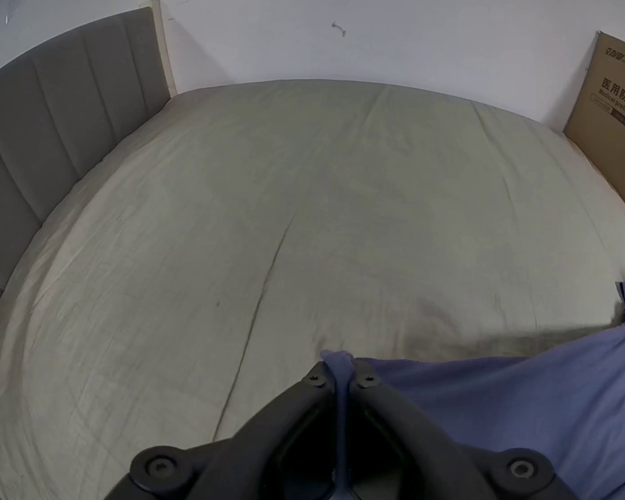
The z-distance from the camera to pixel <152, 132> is 0.515 meters.
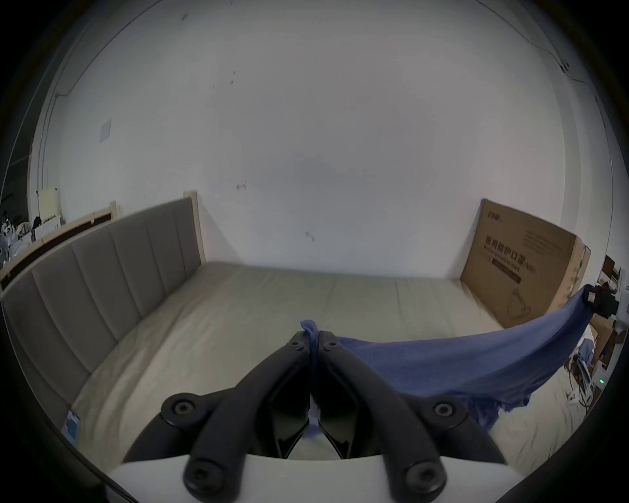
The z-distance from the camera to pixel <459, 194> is 0.725 meters.
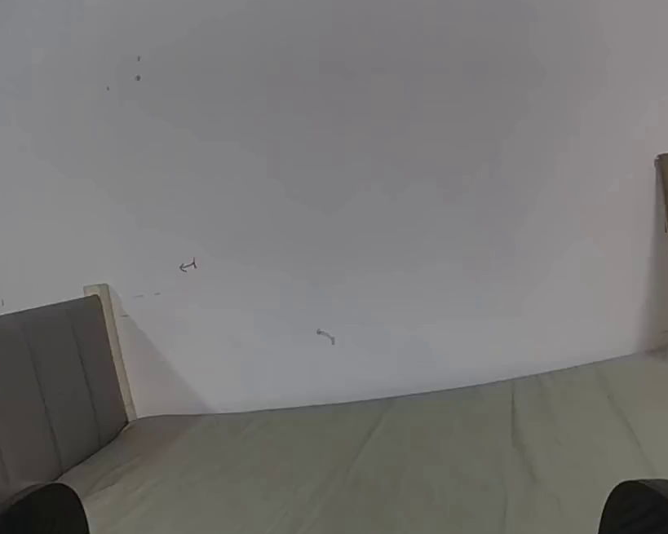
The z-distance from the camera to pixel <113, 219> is 1.196 meters.
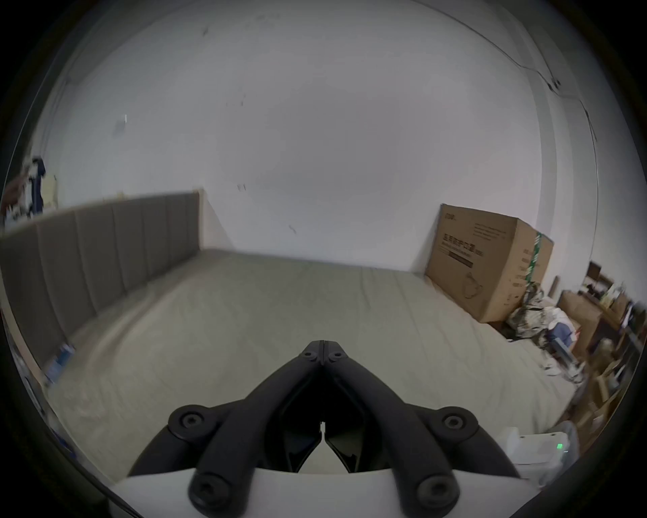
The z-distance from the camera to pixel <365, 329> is 0.569 meters.
